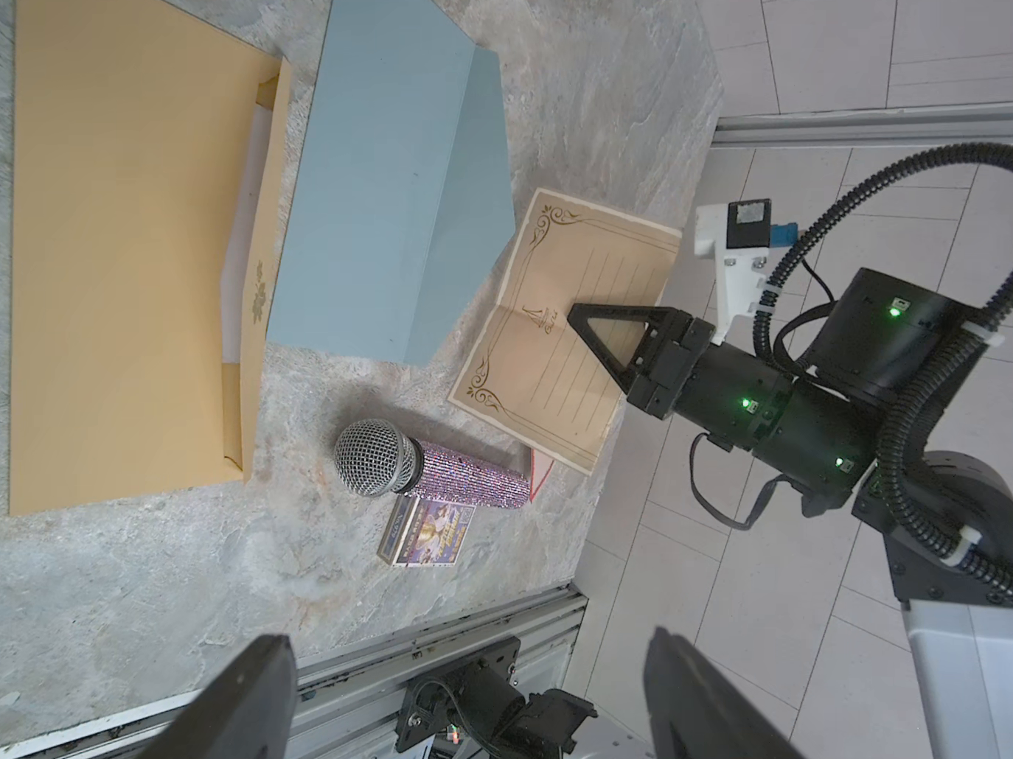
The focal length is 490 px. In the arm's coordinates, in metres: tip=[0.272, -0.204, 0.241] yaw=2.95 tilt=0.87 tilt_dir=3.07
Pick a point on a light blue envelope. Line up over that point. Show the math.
Light blue envelope: pixel (402, 204)
Spot straight below the gripper: (102, 368)
Error right in the image: about 0.185 m
Error up in the image: about 0.059 m
Image right, in the arm's axes = (cos(yaw), sin(yaw)) = (cos(2.95), sin(2.95)) = (-0.982, 0.190)
Image up, in the arm's axes = (-sin(yaw), cos(yaw)) = (-0.190, -0.982)
Move = error right * image right + error up * image up = 0.185 * (-0.982, 0.190) + 0.059 * (-0.190, -0.982) = (-0.193, -0.023) m
Target = tip + move = (0.272, -0.204) + (-0.193, -0.023) = (0.079, -0.227) m
Length of the move = sqrt((-0.193)^2 + (-0.023)^2) = 0.194 m
Lined up to begin with (within 0.02 m)? 0.194 >= 0.02, so no
